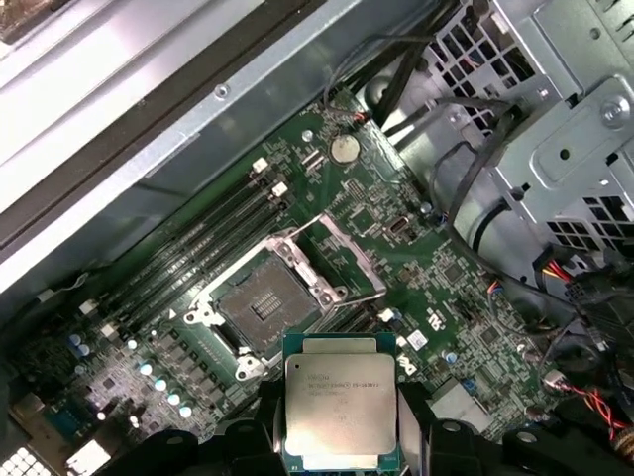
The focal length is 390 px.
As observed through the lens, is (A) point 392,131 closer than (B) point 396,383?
No

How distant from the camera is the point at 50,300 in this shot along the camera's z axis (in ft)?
0.78

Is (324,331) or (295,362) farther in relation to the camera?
(324,331)

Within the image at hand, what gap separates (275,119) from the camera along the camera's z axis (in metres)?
0.25

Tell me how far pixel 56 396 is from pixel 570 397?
38.5cm

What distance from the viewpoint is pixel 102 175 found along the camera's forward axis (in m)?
0.13

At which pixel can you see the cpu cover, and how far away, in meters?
(342, 253), 0.286 meters

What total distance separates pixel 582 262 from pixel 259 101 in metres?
0.23

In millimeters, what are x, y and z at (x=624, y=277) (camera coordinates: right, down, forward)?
(175, 19, 221)

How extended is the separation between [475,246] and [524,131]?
11.1 centimetres

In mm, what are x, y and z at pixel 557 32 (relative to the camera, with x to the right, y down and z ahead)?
(128, -112, 206)

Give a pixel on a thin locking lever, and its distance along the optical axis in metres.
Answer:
[360, 300], 0.286 metres

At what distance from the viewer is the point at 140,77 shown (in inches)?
11.17

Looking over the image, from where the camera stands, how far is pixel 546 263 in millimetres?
264

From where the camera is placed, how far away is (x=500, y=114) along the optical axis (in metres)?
0.23

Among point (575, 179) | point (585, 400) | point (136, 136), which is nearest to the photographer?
point (136, 136)

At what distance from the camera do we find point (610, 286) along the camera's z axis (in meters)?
0.21

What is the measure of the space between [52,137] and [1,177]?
1.80 inches

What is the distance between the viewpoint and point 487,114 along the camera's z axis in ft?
0.89
